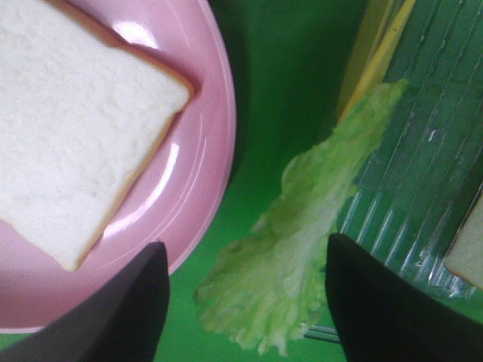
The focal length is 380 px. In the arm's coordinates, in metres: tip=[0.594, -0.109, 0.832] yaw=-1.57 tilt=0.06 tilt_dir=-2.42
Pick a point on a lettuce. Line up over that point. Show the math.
Lettuce: pixel (302, 249)
Going straight down, the gripper lands at: (242, 264)
Error right in the image ≈ 0.025 m
Error up in the image ≈ -0.010 m (measured in the arm's xy plane; from this camera angle, the point appears above the landing spot)
Image right, in the arm's axes = (cos(yaw), sin(yaw)) = (cos(-1.57), sin(-1.57)) = (0.001, -1.000)
Image up, in the arm's axes = (-sin(yaw), cos(yaw)) = (1.000, 0.001)
Move = error right × image right + error up × image up = 0.025 × (0.001, -1.000) + (-0.010) × (1.000, 0.001) = (-0.010, -0.025) m
Target = tip + move = (0.594, -0.109) + (-0.010, -0.025) = (0.584, -0.134) m
Length of the move = √((-0.010)² + (-0.025)²) = 0.027 m
Lined up already (within 0.02 m)? 0.027 ≥ 0.02, so no
